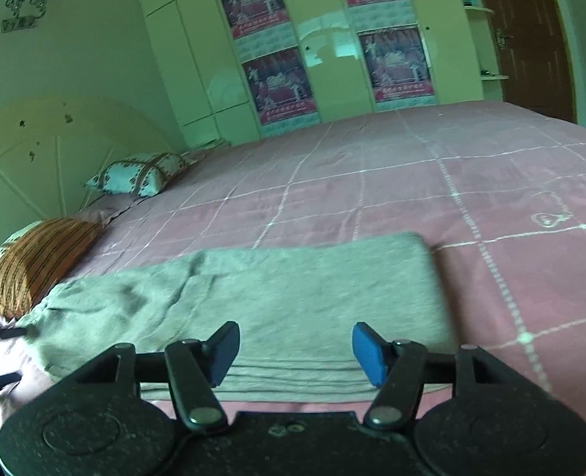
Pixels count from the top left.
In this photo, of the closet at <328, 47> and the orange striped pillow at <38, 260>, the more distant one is the closet.
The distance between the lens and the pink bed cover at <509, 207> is 32 centimeters.
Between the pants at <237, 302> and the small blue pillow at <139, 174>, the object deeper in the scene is the small blue pillow.
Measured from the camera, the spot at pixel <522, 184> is 36 centimeters away.
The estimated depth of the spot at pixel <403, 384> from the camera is 7 centimeters.
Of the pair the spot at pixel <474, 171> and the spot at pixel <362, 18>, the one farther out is the spot at pixel <362, 18>.
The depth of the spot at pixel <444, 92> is 156 centimeters.
